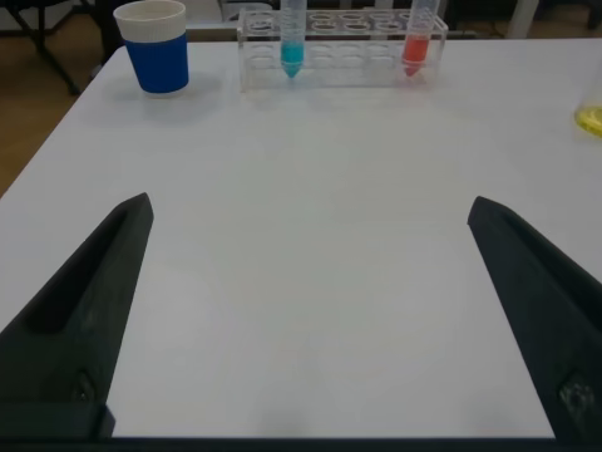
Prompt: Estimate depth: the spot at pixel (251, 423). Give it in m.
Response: 0.213

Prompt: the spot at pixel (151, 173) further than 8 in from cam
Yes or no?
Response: Yes.

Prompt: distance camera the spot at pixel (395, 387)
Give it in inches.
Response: 9.1

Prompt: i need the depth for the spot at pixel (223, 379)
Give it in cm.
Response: 22.9

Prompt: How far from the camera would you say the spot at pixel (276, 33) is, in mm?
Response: 497

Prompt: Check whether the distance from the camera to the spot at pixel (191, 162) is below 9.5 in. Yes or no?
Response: No.

